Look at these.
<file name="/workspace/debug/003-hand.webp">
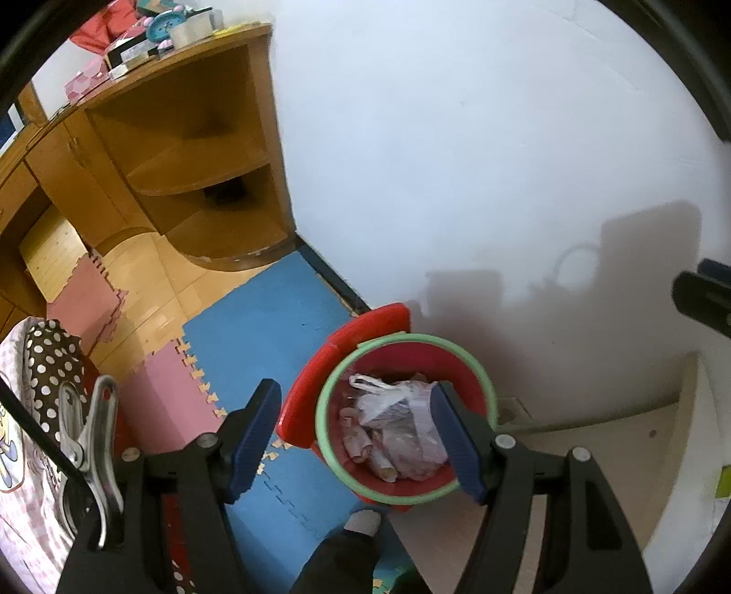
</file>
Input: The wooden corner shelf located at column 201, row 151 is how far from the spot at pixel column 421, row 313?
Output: 78.2 centimeters
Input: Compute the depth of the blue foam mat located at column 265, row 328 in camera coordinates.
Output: 90.6 centimeters
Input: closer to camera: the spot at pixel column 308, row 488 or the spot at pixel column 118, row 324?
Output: the spot at pixel column 308, row 488
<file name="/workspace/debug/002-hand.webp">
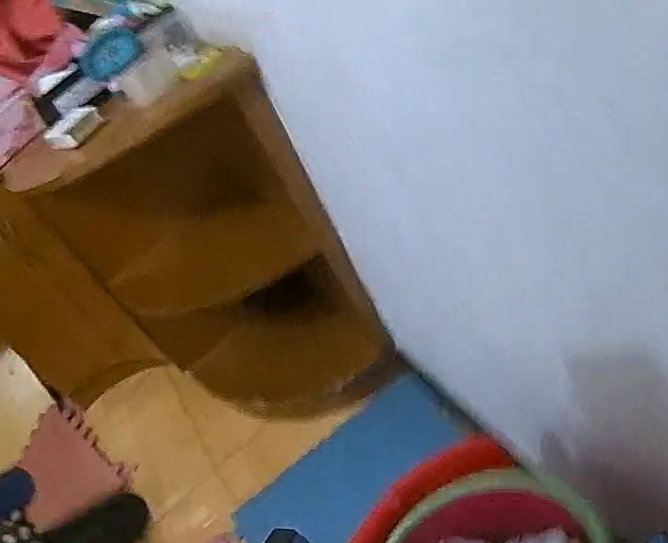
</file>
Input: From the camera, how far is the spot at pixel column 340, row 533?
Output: 111.4 centimeters
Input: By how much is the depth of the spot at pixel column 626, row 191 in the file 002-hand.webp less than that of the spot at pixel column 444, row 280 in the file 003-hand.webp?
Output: 14.8 centimeters
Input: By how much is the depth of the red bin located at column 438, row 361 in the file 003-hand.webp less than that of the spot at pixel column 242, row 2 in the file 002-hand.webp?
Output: 26.9 centimeters
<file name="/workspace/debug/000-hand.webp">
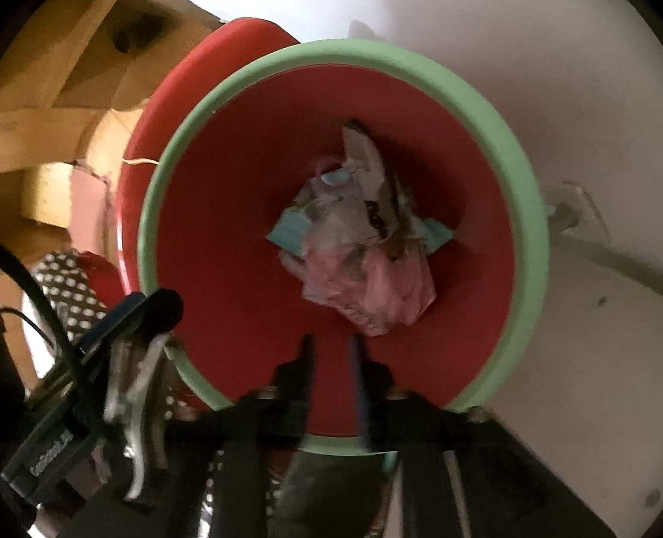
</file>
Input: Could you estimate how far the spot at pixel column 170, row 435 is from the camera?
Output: 6.5 centimeters
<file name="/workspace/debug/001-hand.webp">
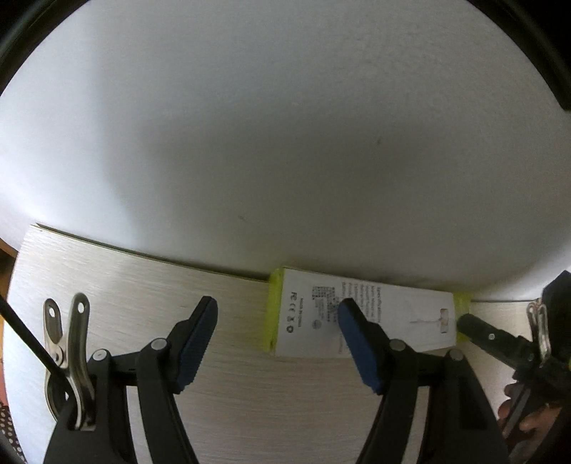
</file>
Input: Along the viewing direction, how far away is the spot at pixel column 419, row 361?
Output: 6.5 centimeters
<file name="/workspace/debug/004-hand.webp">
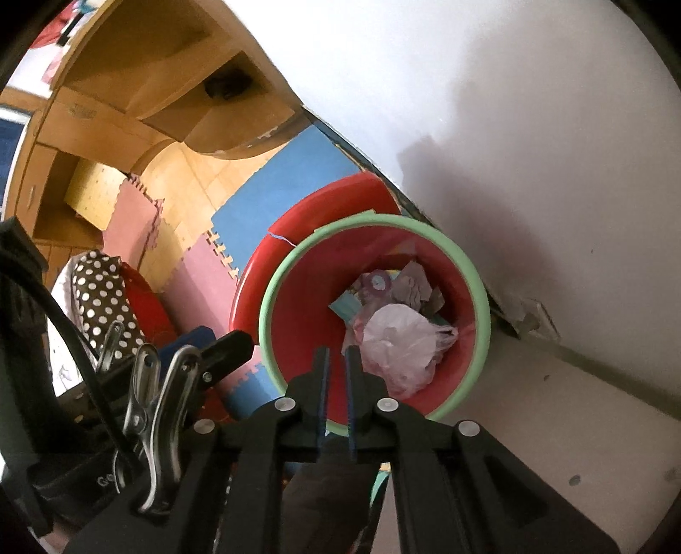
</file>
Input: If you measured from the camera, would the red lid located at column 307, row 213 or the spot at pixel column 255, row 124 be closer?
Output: the red lid located at column 307, row 213
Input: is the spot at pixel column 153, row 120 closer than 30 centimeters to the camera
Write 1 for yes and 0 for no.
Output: 0
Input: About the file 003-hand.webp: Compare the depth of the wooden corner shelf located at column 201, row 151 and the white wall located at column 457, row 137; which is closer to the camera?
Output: the white wall
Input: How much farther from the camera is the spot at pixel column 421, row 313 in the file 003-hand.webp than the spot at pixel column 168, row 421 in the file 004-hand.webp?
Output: 54.5 centimeters
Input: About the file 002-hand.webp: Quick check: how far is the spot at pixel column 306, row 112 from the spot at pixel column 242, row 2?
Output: 17.9 centimeters
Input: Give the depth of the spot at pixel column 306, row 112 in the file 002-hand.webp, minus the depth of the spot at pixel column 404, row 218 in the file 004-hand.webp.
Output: 50.6 centimeters
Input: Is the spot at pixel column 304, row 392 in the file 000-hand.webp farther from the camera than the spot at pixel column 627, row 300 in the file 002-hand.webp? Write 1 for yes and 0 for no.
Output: 0
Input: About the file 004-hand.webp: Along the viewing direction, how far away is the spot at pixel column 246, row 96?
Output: 74.2 centimeters
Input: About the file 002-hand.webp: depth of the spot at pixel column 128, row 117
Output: 87.7 centimeters
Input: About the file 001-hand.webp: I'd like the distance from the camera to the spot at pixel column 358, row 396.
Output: 15.5 centimeters
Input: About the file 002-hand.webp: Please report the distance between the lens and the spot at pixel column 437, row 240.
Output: 66.1 centimeters
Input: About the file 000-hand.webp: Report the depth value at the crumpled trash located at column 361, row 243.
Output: 26.0 centimeters
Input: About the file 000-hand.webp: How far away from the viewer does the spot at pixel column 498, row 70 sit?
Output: 13.4 centimeters
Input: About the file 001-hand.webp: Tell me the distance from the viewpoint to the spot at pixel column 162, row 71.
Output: 5.1 centimeters
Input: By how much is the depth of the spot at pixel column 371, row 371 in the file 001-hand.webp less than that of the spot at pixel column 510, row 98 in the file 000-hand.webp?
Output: 8.7 centimeters
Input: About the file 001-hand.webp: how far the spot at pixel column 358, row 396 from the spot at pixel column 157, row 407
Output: 18.4 centimeters
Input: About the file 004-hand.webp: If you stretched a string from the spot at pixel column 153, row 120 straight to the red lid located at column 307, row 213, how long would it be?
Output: 92.9 centimeters
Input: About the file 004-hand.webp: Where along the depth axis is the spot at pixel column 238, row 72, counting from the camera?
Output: 68.3 centimeters
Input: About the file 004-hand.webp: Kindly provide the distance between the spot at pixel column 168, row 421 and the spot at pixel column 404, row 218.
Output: 25.9 centimeters
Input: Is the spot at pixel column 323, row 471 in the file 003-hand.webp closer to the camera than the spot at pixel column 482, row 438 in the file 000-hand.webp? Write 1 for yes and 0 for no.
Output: 0
